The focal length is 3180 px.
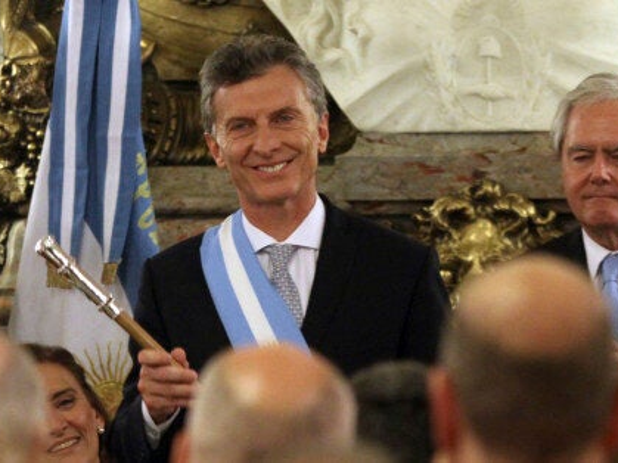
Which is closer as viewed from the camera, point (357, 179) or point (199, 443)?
point (199, 443)

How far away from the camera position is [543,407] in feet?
9.52

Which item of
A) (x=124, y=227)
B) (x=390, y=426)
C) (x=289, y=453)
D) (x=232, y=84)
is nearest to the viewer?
(x=289, y=453)

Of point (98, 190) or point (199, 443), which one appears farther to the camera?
point (98, 190)

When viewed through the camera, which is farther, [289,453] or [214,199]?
[214,199]

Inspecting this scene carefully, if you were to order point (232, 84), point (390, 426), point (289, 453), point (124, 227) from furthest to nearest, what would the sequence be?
point (124, 227), point (232, 84), point (390, 426), point (289, 453)

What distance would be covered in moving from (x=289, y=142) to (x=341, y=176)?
3721 mm

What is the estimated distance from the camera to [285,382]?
2.94m

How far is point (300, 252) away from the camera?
5939mm

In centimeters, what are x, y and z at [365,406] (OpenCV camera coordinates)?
(6, 19, 350)

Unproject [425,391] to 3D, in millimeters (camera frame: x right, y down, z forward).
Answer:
(130, 178, 3532)

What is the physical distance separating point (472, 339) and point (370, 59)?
6.69 metres

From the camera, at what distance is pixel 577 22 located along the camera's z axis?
956 centimetres

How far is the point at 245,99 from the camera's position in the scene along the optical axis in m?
5.95

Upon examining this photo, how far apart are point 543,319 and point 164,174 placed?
7.06 m

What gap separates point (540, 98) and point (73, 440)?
3865mm

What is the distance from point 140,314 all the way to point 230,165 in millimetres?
331

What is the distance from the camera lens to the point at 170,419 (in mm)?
5472

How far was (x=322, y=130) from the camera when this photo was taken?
614 centimetres

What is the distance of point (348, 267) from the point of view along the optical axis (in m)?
5.84

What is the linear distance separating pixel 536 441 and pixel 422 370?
0.72 metres

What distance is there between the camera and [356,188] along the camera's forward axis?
31.6ft

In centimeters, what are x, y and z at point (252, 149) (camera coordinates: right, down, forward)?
(-10, -15, 591)
